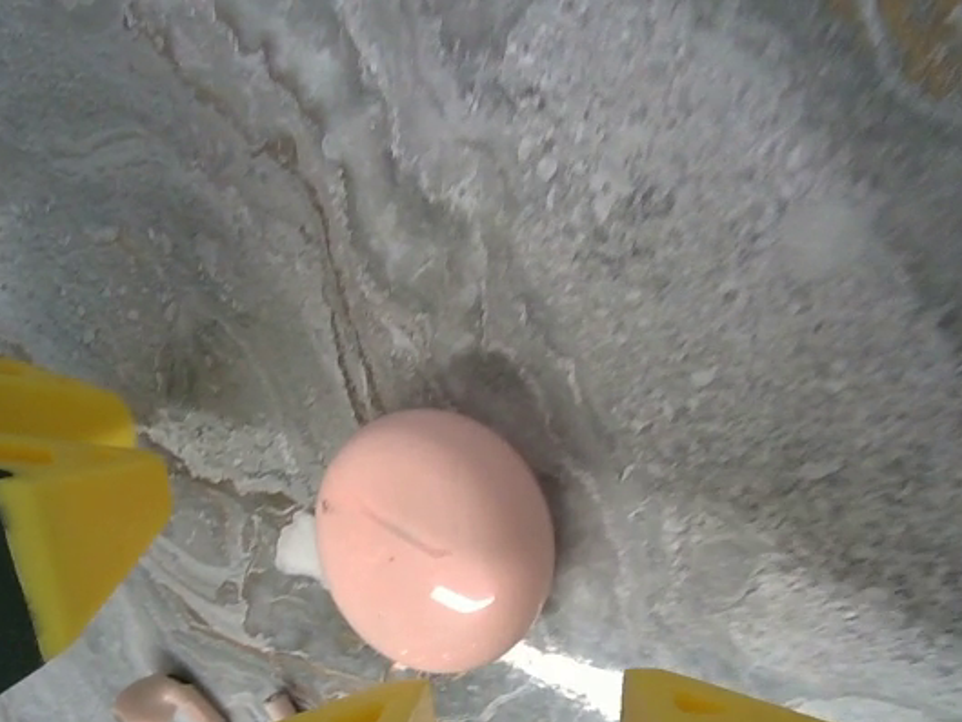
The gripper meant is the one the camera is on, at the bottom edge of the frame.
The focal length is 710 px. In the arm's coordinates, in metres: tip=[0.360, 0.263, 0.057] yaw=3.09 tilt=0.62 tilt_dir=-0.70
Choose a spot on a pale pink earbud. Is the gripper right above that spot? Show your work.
Pale pink earbud: at (162, 699)
Where the gripper would land: (635, 615)
Offset right in the image ≈ -0.135 m
Offset up in the image ≈ -0.045 m
Image right, in the arm's axes = (cos(yaw), sin(yaw)) = (cos(3.09), sin(3.09)) = (-0.999, 0.052)
Image up, in the arm's axes = (-sin(yaw), cos(yaw)) = (-0.052, -0.999)
Move = offset right × image right + offset up × image up = -0.135 × (-0.999, 0.052) + (-0.045) × (-0.052, -0.999) = (0.137, 0.038) m
Goal = tip + move = (0.360, 0.263) + (0.137, 0.038) = (0.497, 0.301) m
Length of the move = √(0.137² + 0.038²) = 0.142 m
Lined up (within 0.02 m)? 0.142 ≥ 0.02, so no
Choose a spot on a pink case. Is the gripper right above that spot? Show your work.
Pink case: at (439, 539)
Where the gripper would land: (635, 615)
Offset right in the image ≈ -0.024 m
Offset up in the image ≈ 0.017 m
Image right, in the arm's axes = (cos(yaw), sin(yaw)) = (cos(3.09), sin(3.09)) = (-0.999, 0.052)
Image up, in the arm's axes = (-sin(yaw), cos(yaw)) = (-0.052, -0.999)
Move = offset right × image right + offset up × image up = -0.024 × (-0.999, 0.052) + 0.017 × (-0.052, -0.999) = (0.023, -0.018) m
Goal = tip + move = (0.360, 0.263) + (0.023, -0.018) = (0.383, 0.245) m
Length of the move = √(0.023² + (-0.018)²) = 0.029 m
Lined up (within 0.02 m)? 0.029 ≥ 0.02, so no
